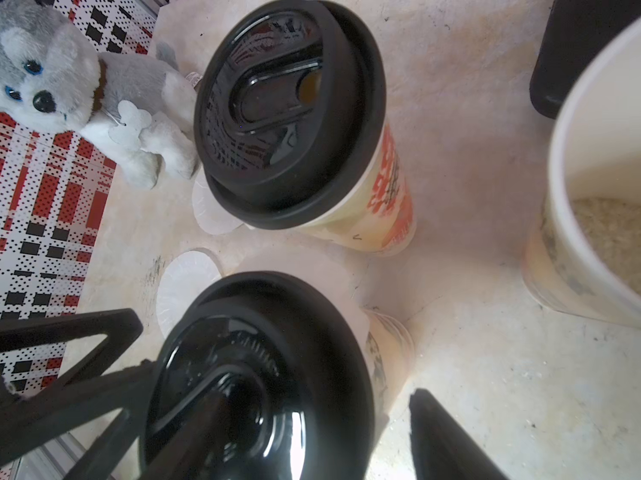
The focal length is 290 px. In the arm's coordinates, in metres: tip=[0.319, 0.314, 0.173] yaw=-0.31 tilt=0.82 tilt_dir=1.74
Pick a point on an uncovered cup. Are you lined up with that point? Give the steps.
Uncovered cup: at (635, 90)
Going straight down, the gripper lands at: (318, 417)
Error right in the picture ≈ 0.101 m
Error up in the picture ≈ 0.093 m
Picture right, in the arm's axes = (cos(yaw), sin(yaw)) = (cos(-0.31), sin(-0.31)) = (0.952, -0.305)
Picture up, in the arm's axes = (-sin(yaw), cos(yaw)) = (0.305, 0.952)
Move = error right · picture right + error up · picture up = 0.101 · (0.952, -0.305) + 0.093 · (0.305, 0.952) = (0.125, 0.058) m
Goal = tip + move = (0.319, 0.314) + (0.125, 0.058) = (0.444, 0.372) m
Length of the move = √(0.125² + 0.058²) = 0.138 m
Lined up (within 0.02 m)? 0.138 ≥ 0.02, so no
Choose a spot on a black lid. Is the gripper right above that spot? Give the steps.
Black lid: at (289, 115)
Going straight down, the gripper lands at: (318, 417)
Error right in the picture ≈ -0.003 m
Error up in the picture ≈ 0.097 m
Picture right, in the arm's axes = (cos(yaw), sin(yaw)) = (cos(-0.31), sin(-0.31)) = (0.952, -0.305)
Picture up, in the arm's axes = (-sin(yaw), cos(yaw)) = (0.305, 0.952)
Move = error right · picture right + error up · picture up = -0.003 · (0.952, -0.305) + 0.097 · (0.305, 0.952) = (0.027, 0.093) m
Goal = tip + move = (0.319, 0.314) + (0.027, 0.093) = (0.346, 0.407) m
Length of the move = √(0.027² + 0.093²) = 0.097 m
Lined up (within 0.02 m)? 0.097 ≥ 0.02, so no
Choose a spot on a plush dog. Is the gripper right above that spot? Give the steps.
Plush dog: at (20, 54)
Going straight down, the gripper lands at: (318, 417)
Error right in the picture ≈ -0.301 m
Error up in the picture ≈ 0.257 m
Picture right, in the arm's axes = (cos(yaw), sin(yaw)) = (cos(-0.31), sin(-0.31)) = (0.952, -0.305)
Picture up, in the arm's axes = (-sin(yaw), cos(yaw)) = (0.305, 0.952)
Move = error right · picture right + error up · picture up = -0.301 · (0.952, -0.305) + 0.257 · (0.305, 0.952) = (-0.208, 0.336) m
Goal = tip + move = (0.319, 0.314) + (-0.208, 0.336) = (0.111, 0.650) m
Length of the move = √((-0.208)² + 0.336²) = 0.395 m
Lined up (within 0.02 m)? 0.395 ≥ 0.02, so no
